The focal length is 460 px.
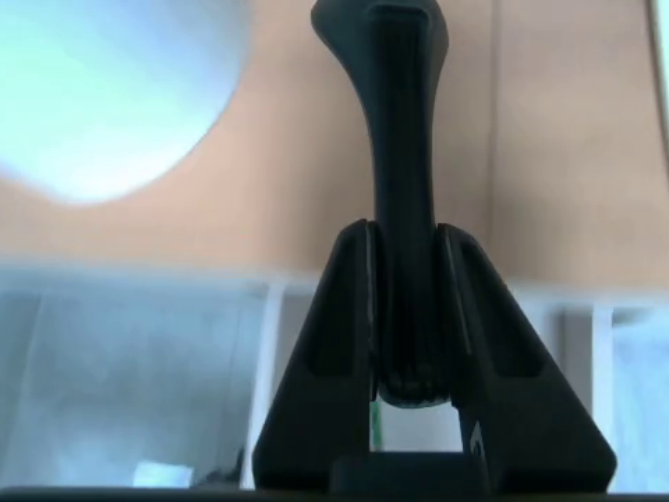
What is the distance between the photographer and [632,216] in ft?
0.654

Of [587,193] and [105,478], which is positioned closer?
[587,193]

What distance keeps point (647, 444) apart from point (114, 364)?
1.212 m

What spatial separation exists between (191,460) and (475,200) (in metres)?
1.084

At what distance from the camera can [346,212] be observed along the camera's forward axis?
0.238 meters

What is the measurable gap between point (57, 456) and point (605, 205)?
1.382 m

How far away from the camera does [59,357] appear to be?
124.1 centimetres

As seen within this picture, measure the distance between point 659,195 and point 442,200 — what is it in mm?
101

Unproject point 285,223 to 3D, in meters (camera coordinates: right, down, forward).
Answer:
(-0.026, -0.014, 0.244)

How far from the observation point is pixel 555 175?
8.47 inches

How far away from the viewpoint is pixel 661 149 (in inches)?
8.08

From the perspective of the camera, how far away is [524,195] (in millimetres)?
216

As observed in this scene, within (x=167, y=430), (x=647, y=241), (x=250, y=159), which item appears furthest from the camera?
(x=167, y=430)

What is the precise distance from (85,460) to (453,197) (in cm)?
127.3

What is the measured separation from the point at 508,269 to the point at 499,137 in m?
0.071

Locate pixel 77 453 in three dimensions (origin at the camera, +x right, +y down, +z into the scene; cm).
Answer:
(-63.3, 50.3, 117.2)

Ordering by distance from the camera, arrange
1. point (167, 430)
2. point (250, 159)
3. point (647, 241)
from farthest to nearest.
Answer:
point (167, 430)
point (250, 159)
point (647, 241)

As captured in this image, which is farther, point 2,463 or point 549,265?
point 2,463

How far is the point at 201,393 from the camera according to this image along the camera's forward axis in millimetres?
1116

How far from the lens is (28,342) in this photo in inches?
47.09

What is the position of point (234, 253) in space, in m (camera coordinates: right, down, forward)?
(-0.052, 0.001, 0.247)

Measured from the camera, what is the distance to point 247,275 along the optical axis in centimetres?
24.2
